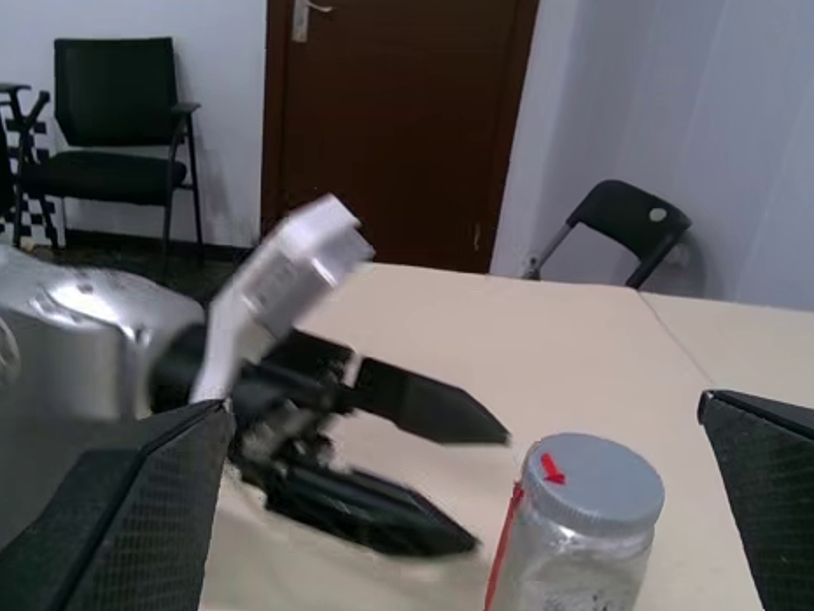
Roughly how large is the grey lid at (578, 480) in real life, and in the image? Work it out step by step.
True size ≈ 4.9 cm
Edges: (525, 460), (660, 511)
Size in the image = sqrt((660 - 525)^2 + (511 - 460)^2) = 144 px
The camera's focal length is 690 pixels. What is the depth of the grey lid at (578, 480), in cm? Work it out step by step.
Distance from the camera = focal length * true size / size in the image = 690 * 4.9 / 144 = 23.5 cm
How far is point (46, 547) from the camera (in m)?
0.061
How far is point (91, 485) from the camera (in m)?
0.069
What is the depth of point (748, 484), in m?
0.089
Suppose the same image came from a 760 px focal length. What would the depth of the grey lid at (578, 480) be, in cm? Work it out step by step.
Distance from the camera = focal length * true size / size in the image = 760 * 4.9 / 144 = 25.9 cm
